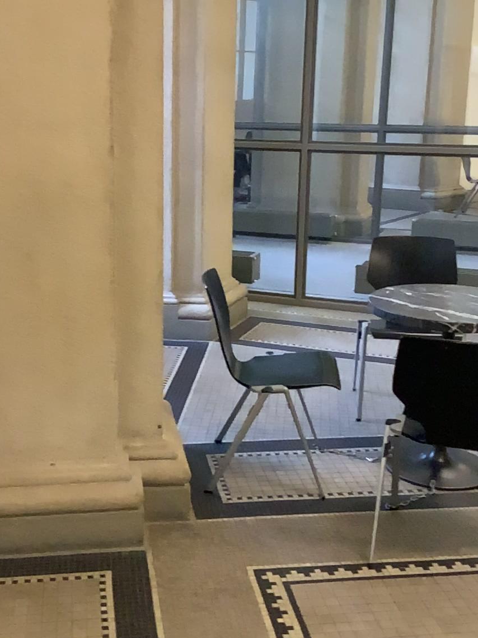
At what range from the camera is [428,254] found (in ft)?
14.7

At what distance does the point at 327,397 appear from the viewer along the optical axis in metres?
4.46

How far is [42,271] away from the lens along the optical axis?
289cm

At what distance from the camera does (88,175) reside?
9.29 ft

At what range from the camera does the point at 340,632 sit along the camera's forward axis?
104 inches

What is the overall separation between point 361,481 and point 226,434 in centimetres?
66

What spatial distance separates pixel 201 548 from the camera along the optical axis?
308cm

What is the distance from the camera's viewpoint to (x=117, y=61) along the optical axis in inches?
113

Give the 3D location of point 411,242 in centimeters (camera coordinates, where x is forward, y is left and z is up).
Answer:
(461, -88, 40)

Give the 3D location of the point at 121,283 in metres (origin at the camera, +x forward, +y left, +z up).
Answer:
(3.09, 0.41, 0.12)

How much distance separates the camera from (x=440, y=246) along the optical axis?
4579 mm

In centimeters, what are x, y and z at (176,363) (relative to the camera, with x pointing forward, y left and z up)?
(485, 34, -24)

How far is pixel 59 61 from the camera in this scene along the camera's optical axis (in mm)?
2725
